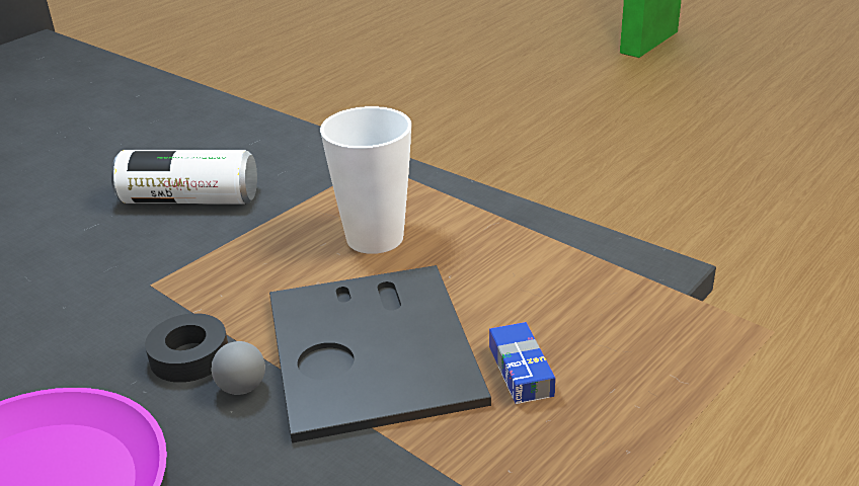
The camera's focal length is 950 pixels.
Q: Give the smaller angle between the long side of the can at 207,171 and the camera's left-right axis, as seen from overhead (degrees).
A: 4 deg.
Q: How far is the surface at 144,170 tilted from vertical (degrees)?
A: 43 deg.
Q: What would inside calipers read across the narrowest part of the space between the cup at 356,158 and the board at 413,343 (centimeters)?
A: 4.4 centimetres.
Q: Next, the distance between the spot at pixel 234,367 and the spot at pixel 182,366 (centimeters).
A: 5.4 centimetres.
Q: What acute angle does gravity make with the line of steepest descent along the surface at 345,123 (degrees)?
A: 5 deg.
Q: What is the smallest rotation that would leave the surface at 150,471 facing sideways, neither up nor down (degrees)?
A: 52 deg.
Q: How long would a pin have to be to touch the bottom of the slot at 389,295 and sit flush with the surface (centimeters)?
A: 0.6 centimetres.
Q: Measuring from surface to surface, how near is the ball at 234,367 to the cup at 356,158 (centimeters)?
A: 17.3 centimetres.
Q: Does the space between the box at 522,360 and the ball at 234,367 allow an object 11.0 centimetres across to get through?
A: Yep.
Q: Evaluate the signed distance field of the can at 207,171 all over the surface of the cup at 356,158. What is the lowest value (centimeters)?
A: 10.7 centimetres.
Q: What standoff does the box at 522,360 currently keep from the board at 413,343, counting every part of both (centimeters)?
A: 1.7 centimetres.
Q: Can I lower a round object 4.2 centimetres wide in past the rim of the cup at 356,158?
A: Yep.
